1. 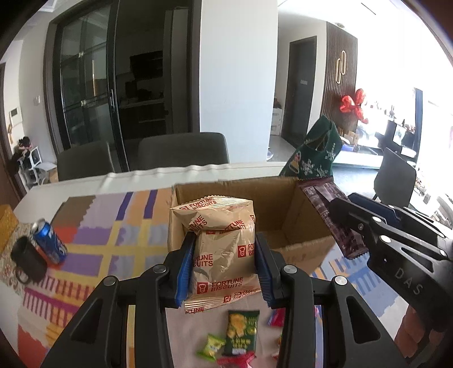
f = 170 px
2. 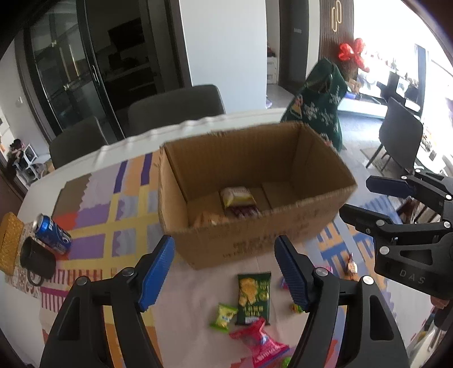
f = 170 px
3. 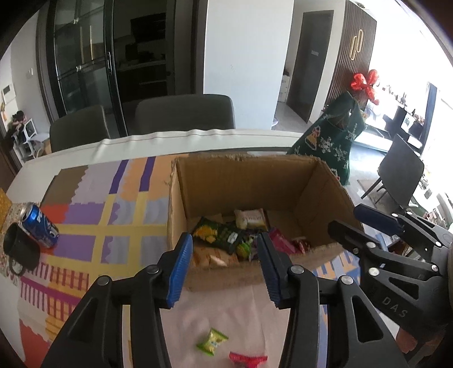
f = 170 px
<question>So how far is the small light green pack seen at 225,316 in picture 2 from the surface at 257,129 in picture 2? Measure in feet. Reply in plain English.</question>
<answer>Between the small light green pack seen at 225,316 in picture 2 and the surface at 257,129 in picture 2, the distance is 1ft.</answer>
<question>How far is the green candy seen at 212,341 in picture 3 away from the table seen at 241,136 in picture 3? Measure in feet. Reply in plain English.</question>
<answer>From the green candy seen at 212,341 in picture 3 to the table seen at 241,136 in picture 3 it is 2ft.</answer>
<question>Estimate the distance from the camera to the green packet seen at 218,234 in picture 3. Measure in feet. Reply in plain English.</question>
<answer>The green packet seen at 218,234 in picture 3 has a depth from the camera of 1ft.</answer>
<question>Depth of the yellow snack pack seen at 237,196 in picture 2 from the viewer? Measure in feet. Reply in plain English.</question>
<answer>Looking through the camera, the yellow snack pack seen at 237,196 in picture 2 is about 1ft away.</answer>
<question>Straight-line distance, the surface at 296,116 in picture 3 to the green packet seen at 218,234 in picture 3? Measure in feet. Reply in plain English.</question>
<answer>The direct distance between the surface at 296,116 in picture 3 and the green packet seen at 218,234 in picture 3 works out to 10ft.</answer>
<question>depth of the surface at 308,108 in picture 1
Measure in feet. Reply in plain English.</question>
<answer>The camera is separated from the surface at 308,108 in picture 1 by 9ft.</answer>
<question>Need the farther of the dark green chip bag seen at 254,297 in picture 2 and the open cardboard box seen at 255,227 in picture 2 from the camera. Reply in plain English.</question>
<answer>Of the dark green chip bag seen at 254,297 in picture 2 and the open cardboard box seen at 255,227 in picture 2, the more remote from the camera is the dark green chip bag.</answer>
